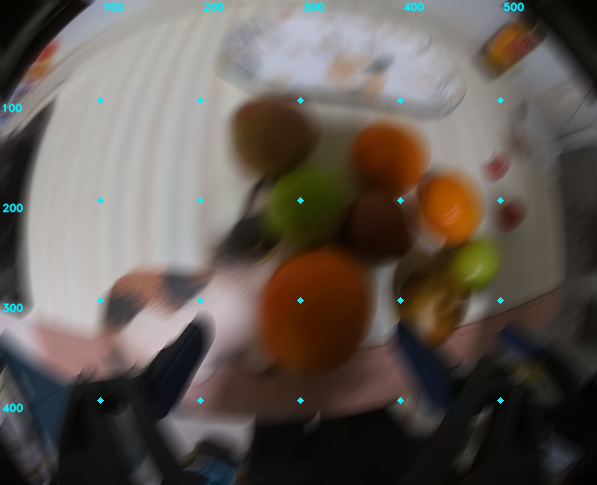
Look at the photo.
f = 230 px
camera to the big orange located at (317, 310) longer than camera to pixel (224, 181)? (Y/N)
N
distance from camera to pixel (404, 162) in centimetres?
In camera coordinates, pixel (404, 162) has a depth of 13.0 cm.
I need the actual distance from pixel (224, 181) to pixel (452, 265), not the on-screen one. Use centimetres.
Measured point to point, pixel (224, 181) and pixel (452, 265) are 19.7 cm apart.
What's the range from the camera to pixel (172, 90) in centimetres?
Pixel (172, 90) is at a depth of 16.1 cm.
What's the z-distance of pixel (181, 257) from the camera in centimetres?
The estimated depth of pixel (181, 257) from the camera is 16.1 cm.
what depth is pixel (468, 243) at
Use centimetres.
In camera coordinates, pixel (468, 243) has a depth of 15.4 cm.
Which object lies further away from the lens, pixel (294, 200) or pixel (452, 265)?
Of pixel (294, 200) and pixel (452, 265), the one with the larger depth is pixel (452, 265).
